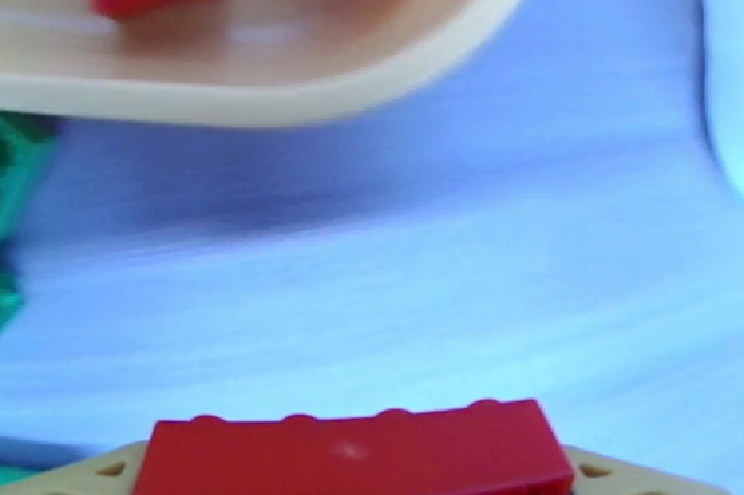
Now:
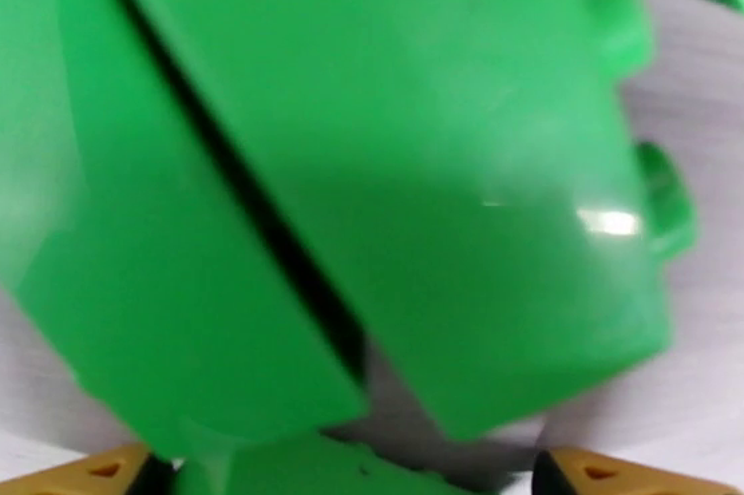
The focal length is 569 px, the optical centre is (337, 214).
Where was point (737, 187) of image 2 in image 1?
[108, 303]
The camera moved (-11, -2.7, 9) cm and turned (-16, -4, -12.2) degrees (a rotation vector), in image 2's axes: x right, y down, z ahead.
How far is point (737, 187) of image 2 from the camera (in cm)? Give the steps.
In image 1: (108, 303)
Lens distortion: too large to triangulate
Depth by eye ≈ 6.3 cm
